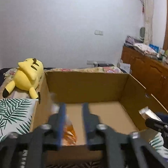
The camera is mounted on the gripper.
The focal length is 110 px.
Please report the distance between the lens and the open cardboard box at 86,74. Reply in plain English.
I'd estimate 34.8 cm.
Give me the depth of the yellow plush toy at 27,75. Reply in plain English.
Roughly 76.7 cm from the viewpoint.
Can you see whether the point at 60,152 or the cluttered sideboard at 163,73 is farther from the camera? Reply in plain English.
My answer is the cluttered sideboard at 163,73.
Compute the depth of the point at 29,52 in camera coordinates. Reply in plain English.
It's roughly 174.5 cm from the lens.
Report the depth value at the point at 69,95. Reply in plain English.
It's about 37.3 cm away.
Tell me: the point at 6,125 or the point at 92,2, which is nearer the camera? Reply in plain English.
Pretty sure it's the point at 6,125.
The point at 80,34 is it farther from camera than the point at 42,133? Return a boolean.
true
